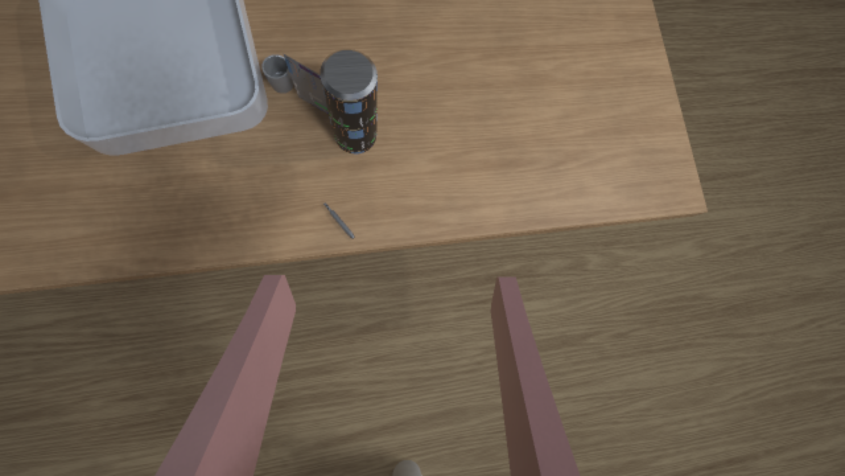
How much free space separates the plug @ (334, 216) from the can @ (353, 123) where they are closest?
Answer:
7 cm
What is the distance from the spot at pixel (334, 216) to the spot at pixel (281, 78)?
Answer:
17 cm
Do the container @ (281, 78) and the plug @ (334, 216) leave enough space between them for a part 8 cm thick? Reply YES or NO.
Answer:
YES
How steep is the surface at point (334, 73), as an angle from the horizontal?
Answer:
0 deg
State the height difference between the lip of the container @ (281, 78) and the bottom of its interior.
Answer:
3 cm
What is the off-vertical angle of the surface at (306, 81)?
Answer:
0 deg
